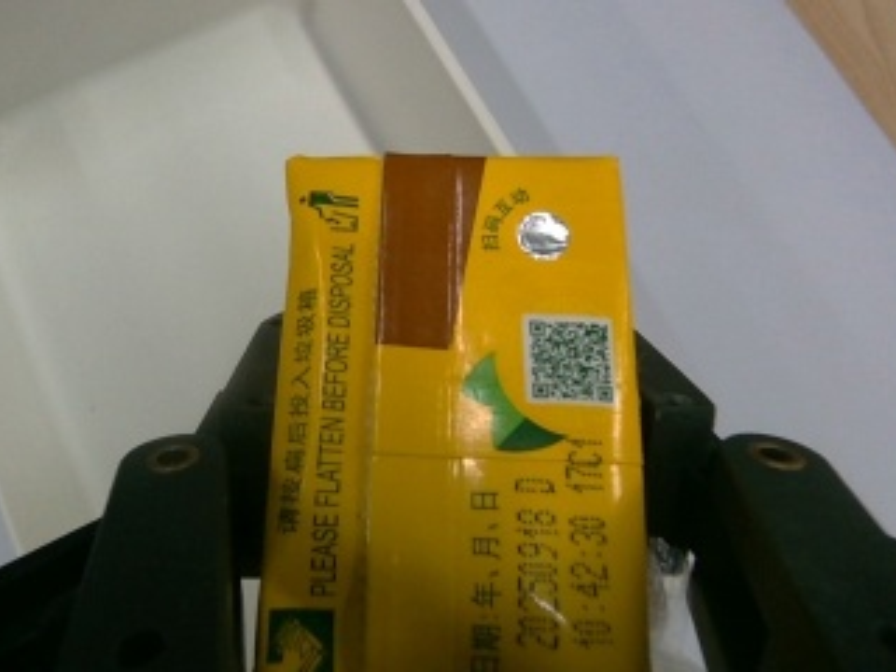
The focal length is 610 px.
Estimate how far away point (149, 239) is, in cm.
26.1
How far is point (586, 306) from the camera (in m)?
0.077
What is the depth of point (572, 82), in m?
0.278
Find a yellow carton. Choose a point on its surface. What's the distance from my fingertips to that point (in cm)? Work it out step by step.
Where the fingertips would meet: at (452, 371), depth ≈ 11.2 cm
Yellow carton: at (483, 513), depth ≈ 7.1 cm
Ahead = object depth - fingertip depth = 7.1 - 11.2 = -4.1 cm
Right of the fingertips ≈ 0.0 cm
Down from the fingertips ≈ 1.4 cm
Distance = sqrt(ahead^2 + right^2 + down^2) = sqrt((-4.1)^2 + 0.0^2 + 1.4^2) = 4.3 cm
